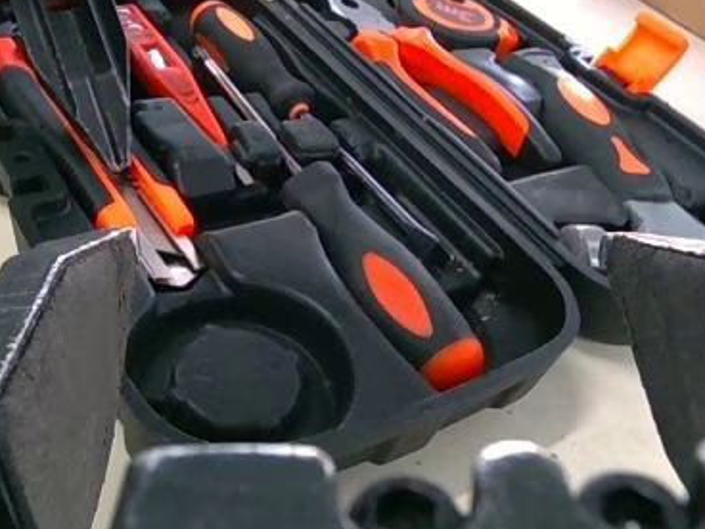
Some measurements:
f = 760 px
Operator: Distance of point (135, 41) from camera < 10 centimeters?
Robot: no
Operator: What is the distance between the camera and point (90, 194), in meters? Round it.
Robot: I'd say 0.22 meters.
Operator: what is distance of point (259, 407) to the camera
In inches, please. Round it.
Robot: I'd say 7 inches.
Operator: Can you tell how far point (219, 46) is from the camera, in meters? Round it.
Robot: Point (219, 46) sits about 0.31 meters away.
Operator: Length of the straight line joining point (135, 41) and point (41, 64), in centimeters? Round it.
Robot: Approximately 6 centimeters.
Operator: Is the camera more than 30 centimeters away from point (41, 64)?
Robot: no
